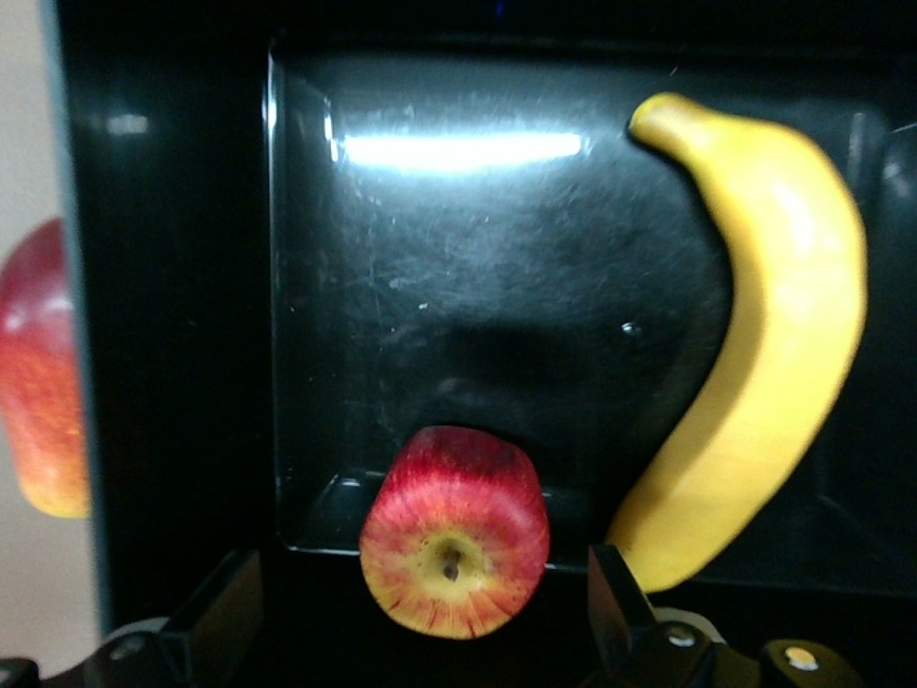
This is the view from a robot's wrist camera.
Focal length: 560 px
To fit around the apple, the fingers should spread 63 mm.
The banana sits 191 mm from the camera.
